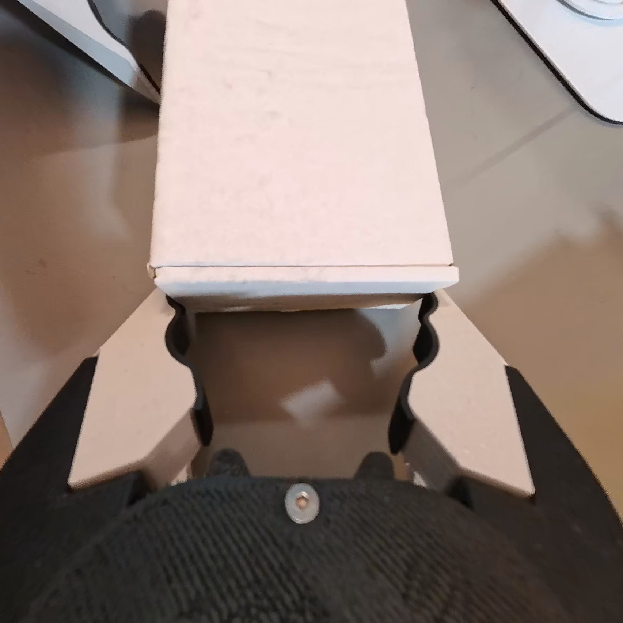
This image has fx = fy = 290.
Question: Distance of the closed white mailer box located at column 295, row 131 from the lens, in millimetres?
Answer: 107

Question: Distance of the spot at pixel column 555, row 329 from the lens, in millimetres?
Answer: 167

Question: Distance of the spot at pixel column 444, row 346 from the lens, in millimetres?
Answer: 90

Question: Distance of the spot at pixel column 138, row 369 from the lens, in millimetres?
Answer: 80

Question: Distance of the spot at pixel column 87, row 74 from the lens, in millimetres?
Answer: 162

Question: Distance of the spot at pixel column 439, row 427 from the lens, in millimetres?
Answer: 68

